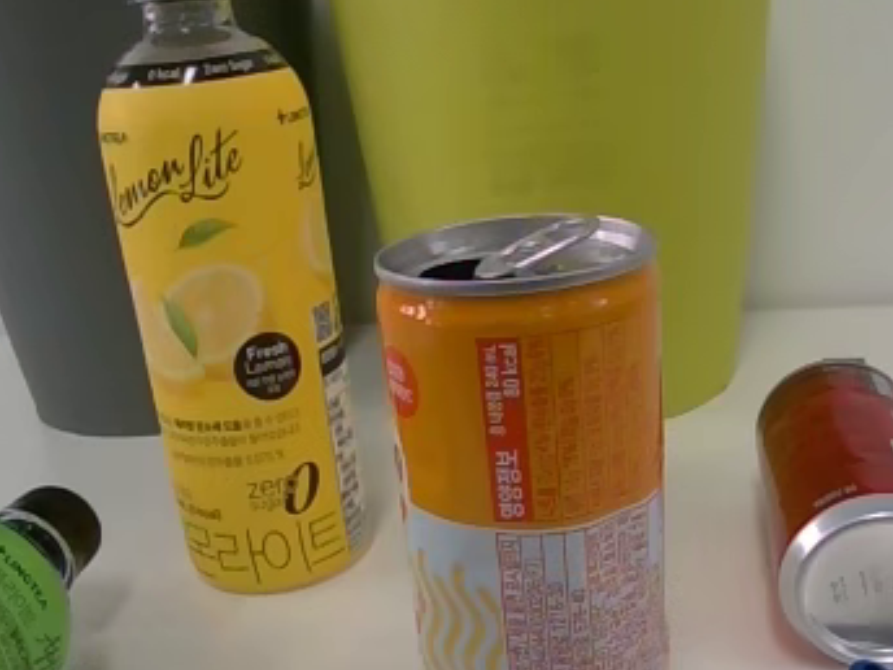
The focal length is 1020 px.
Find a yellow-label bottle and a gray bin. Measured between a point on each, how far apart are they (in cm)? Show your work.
Yellow-label bottle: pixel (229, 271), depth ≈ 29.5 cm
Gray bin: pixel (14, 149), depth ≈ 41.9 cm
Difference across the image ≈ 13.7 cm
Depth difference = 41.9 - 29.5 = 12.4 cm
Total distance = √(difference across the image² + depth difference²) = √(13.7² + 12.4²) = 18.5 cm
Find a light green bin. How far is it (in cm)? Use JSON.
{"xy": [556, 71], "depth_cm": 37.2}
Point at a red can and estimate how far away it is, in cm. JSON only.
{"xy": [873, 510], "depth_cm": 25.3}
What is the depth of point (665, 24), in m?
0.371
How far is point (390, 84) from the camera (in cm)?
40.0
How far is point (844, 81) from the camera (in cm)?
52.1
